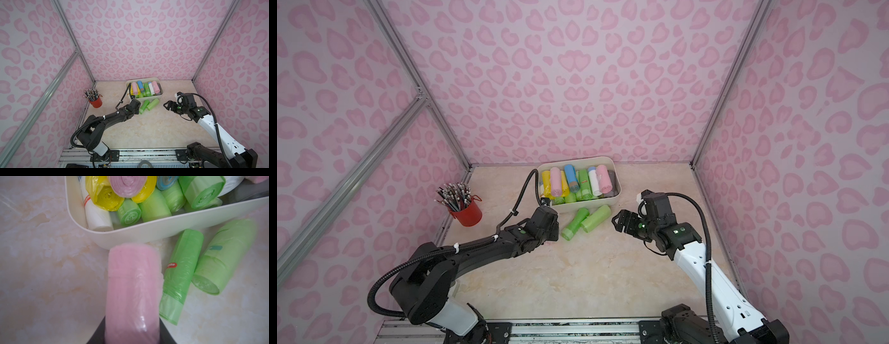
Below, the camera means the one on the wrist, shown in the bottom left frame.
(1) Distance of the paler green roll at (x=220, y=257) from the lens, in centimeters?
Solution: 14.5
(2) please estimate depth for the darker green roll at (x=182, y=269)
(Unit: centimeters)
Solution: 14.6
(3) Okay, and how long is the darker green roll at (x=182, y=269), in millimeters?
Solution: 143
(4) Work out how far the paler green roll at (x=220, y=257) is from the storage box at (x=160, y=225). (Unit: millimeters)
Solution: 106
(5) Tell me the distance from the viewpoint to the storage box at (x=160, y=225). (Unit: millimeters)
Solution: 135
